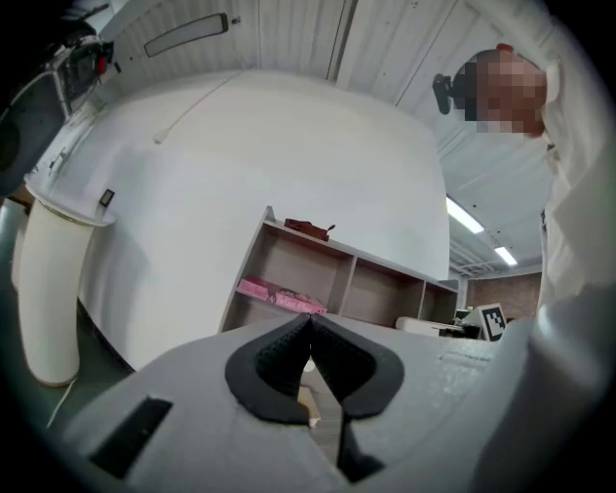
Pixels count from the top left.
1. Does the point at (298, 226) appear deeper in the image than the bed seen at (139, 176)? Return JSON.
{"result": null}
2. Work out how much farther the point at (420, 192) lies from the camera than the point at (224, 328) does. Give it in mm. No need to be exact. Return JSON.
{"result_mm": 372}
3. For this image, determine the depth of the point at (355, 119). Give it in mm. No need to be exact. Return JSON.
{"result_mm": 812}
